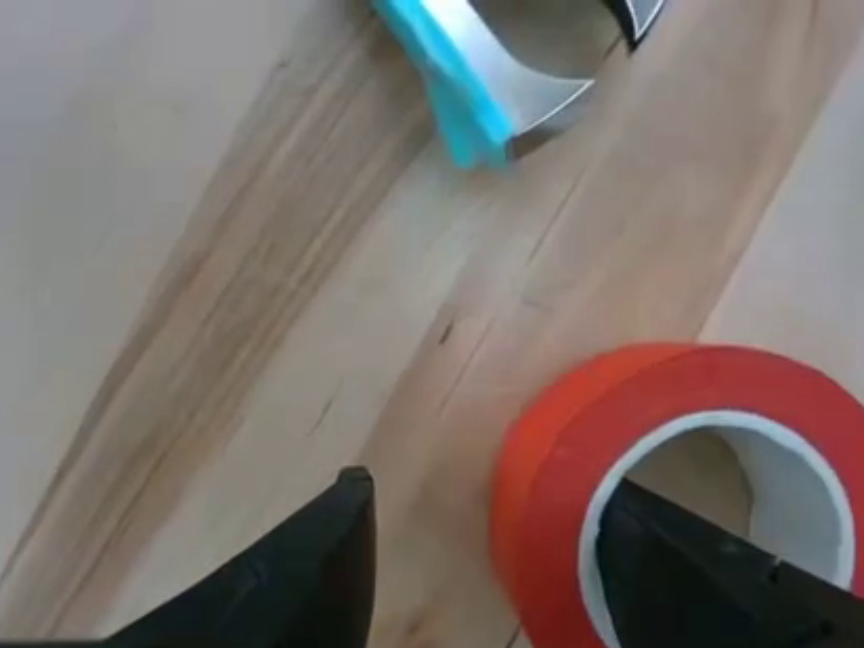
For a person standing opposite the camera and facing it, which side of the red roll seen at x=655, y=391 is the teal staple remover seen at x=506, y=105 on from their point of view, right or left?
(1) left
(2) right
2
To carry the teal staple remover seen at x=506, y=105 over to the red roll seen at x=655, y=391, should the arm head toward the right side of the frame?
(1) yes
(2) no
1
